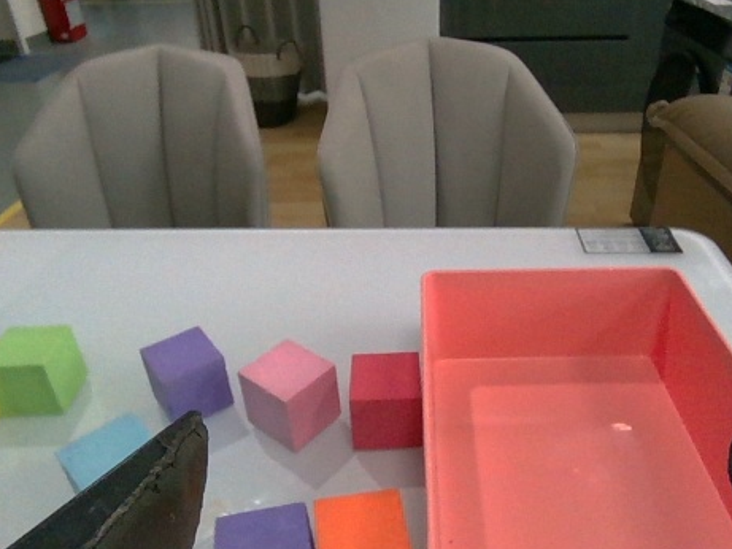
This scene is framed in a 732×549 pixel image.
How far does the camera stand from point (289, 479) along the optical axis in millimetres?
532

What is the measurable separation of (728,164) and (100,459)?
134.3 cm

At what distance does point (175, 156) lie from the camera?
127.1 centimetres

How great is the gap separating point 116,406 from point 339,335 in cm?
23.2

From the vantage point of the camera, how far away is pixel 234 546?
40.3cm

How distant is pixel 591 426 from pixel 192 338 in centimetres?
37.7

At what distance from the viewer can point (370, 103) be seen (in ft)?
3.599

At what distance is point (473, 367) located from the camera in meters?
0.634

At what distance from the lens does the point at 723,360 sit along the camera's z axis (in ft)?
1.601

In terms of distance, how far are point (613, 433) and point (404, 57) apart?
29.87 inches

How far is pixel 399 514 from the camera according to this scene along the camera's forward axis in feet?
1.363

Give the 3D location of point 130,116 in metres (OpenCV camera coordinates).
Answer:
(-0.450, -0.303, 1.263)

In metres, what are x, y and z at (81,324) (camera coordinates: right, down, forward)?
(-0.323, 0.058, 0.745)

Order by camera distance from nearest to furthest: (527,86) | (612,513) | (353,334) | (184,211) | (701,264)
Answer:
(612,513) → (353,334) → (701,264) → (527,86) → (184,211)

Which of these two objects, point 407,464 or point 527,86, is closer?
point 407,464

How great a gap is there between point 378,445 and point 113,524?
491mm

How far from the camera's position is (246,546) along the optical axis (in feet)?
1.321

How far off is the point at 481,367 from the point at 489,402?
51 millimetres

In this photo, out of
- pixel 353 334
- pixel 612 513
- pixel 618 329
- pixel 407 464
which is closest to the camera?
pixel 612 513

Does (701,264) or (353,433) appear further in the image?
(701,264)

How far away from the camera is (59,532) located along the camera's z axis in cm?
7.3

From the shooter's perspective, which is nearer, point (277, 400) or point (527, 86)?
point (277, 400)

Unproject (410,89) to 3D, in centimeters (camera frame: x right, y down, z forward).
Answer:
(7.7, -31.6, 109.2)
